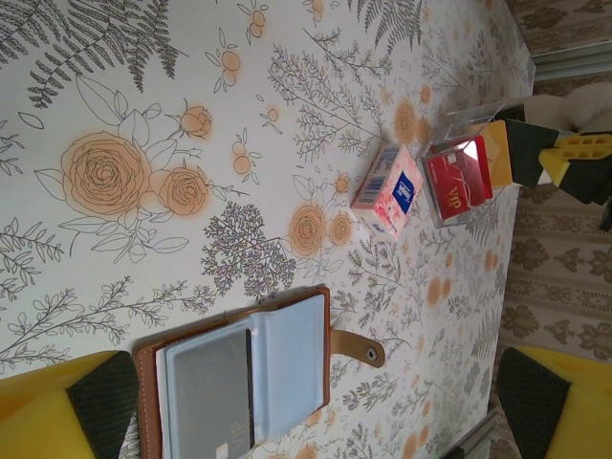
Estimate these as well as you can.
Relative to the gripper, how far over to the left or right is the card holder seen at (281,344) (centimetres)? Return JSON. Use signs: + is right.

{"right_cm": -2.2}

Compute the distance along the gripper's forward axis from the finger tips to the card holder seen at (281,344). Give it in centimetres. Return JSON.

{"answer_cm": 13.2}

